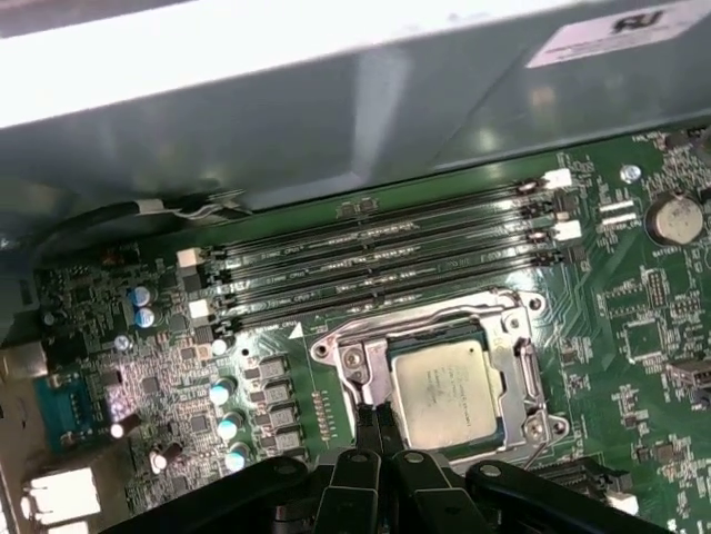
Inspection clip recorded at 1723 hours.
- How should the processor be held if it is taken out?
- Gently, by its edges
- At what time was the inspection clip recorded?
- 1723 hours
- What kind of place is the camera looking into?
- It is looking inside a metal computer case with a green circuit board.
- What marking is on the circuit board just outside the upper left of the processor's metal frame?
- A white triangle
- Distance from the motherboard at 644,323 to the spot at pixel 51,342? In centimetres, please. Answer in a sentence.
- The distance is about 25.0cm.
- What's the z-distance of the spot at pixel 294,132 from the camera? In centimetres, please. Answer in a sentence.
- Its depth is about 10.7cm.
